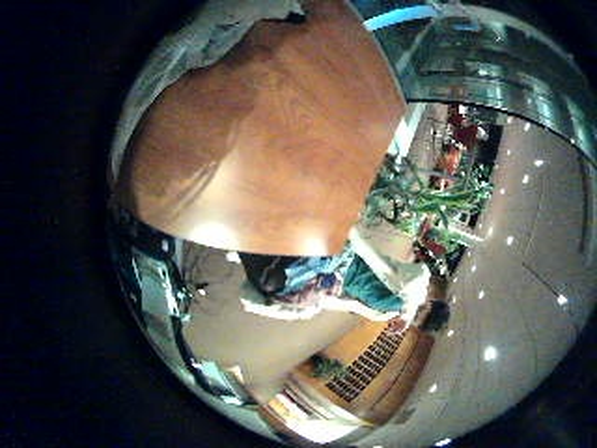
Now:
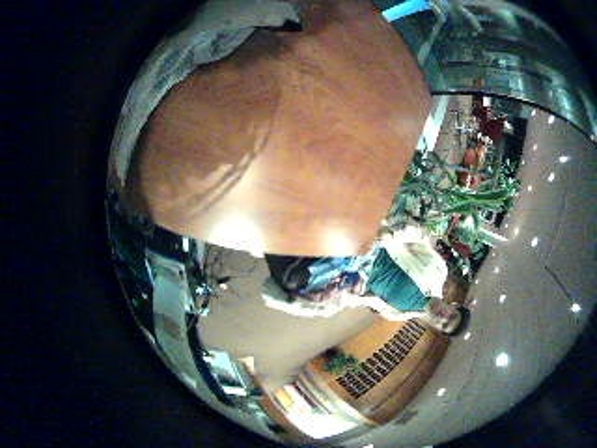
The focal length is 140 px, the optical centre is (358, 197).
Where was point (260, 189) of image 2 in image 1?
[235, 189]
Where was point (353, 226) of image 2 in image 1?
[324, 227]
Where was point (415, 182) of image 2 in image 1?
[387, 185]
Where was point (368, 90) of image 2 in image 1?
[342, 97]
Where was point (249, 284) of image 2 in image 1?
[227, 290]
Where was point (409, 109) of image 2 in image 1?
[381, 114]
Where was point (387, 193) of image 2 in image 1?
[357, 195]
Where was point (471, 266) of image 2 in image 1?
[447, 265]
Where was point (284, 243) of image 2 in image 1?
[257, 242]
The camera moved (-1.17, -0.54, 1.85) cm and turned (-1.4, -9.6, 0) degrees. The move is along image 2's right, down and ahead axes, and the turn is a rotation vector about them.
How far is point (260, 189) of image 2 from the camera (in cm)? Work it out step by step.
Match in image 1: (235, 189)
Lens distortion: too large to triangulate
Depth by eye ≈ 18.6 cm
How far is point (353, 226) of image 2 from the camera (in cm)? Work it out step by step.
Match in image 1: (324, 227)
Lens distortion: small
Without the rotation = (324, 227) rotated by (1.4, 9.6, 0) degrees = (348, 223)
Parallax in x = 348 − 353 = -5 px, too small to triangulate
Depth by eye ≈ 35.2 cm
